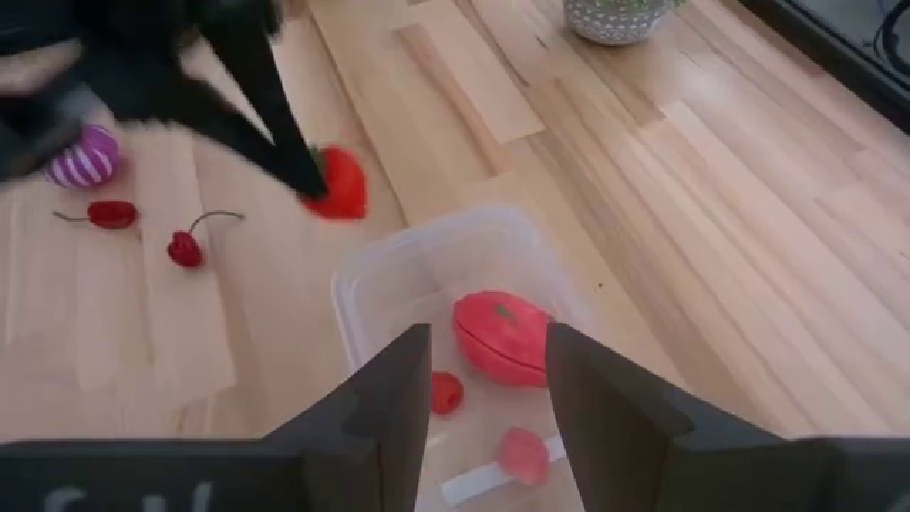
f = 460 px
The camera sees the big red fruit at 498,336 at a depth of 9.6 in.
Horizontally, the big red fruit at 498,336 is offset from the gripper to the right.
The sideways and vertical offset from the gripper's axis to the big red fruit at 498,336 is 0.5 in right and 2.7 in down.
